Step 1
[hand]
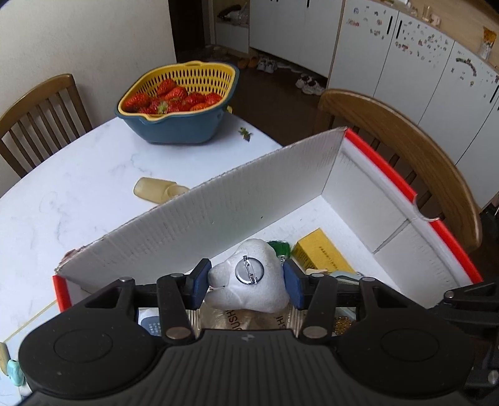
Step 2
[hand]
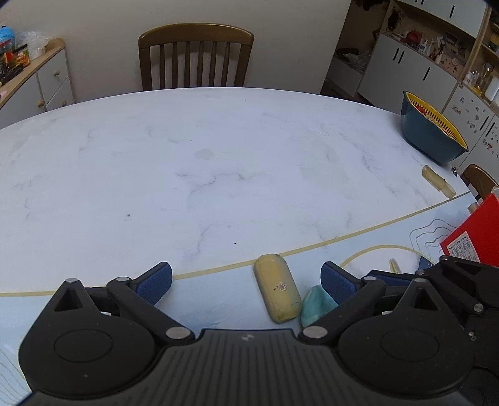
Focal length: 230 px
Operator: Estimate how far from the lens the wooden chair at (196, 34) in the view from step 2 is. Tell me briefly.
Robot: Looks like 70.0 centimetres.
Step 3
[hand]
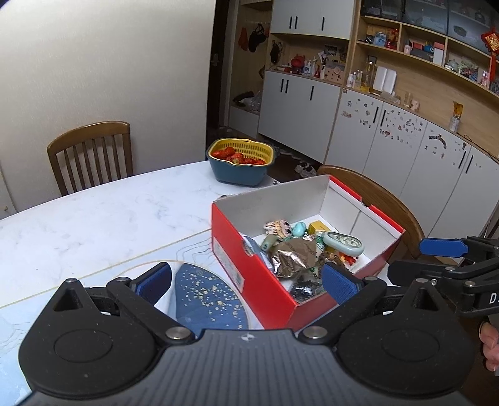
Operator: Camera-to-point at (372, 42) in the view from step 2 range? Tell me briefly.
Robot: 187.0 centimetres or so.
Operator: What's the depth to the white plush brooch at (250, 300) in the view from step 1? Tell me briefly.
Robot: Maybe 12.9 centimetres.
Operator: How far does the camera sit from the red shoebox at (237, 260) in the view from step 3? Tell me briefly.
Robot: Approximately 33.0 centimetres.
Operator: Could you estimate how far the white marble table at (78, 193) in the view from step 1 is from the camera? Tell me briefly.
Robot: Around 28.9 centimetres.
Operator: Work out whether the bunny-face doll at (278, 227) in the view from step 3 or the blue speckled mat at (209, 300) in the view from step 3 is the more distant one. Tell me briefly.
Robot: Probably the bunny-face doll.
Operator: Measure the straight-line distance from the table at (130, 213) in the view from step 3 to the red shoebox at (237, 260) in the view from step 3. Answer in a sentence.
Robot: I'd say 29.7 centimetres.
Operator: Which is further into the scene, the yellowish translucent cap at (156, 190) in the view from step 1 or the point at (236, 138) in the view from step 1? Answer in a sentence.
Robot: The point at (236, 138) in the view from step 1 is deeper.
